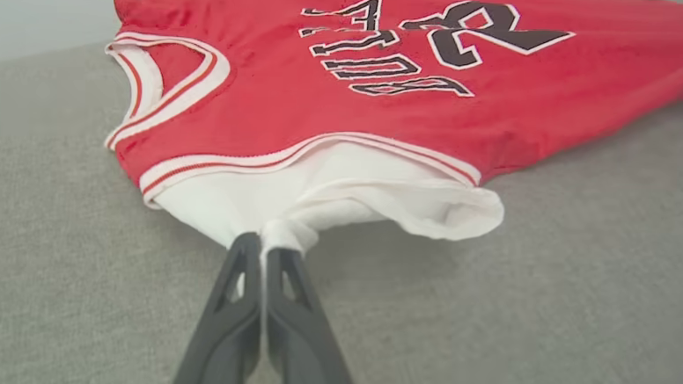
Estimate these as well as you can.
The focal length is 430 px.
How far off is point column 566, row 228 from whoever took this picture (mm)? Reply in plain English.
Point column 566, row 228 is at a depth of 223 millimetres.
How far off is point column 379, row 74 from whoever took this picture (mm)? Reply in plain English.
Point column 379, row 74 is at a depth of 302 millimetres.
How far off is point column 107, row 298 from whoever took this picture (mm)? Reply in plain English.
Point column 107, row 298 is at a depth of 180 millimetres.
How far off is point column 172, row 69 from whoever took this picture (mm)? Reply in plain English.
Point column 172, row 69 is at a depth of 304 millimetres.
